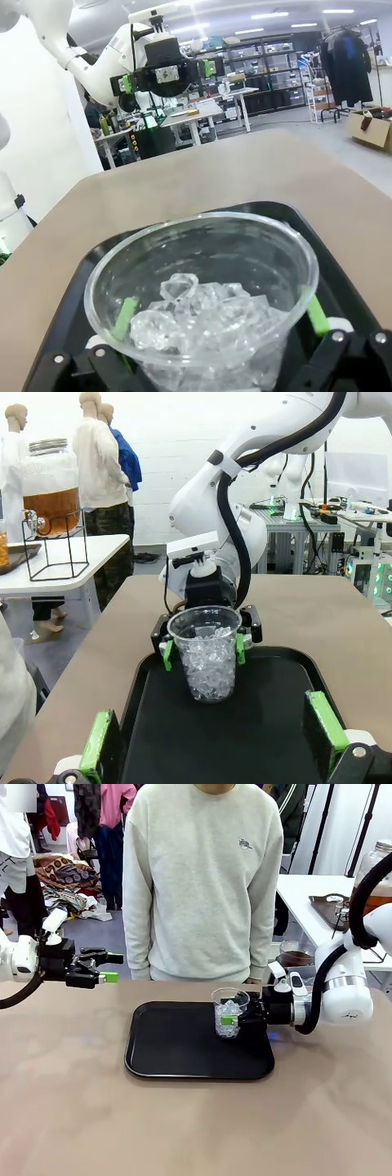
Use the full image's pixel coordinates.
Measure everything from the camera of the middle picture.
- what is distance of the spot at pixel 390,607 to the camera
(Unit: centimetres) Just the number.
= 244.7
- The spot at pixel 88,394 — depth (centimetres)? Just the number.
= 205.1
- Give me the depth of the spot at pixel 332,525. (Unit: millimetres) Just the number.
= 2160
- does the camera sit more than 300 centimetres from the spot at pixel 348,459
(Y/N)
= N
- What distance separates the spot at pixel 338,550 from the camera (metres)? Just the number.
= 2.339
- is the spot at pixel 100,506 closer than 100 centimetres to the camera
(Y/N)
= N
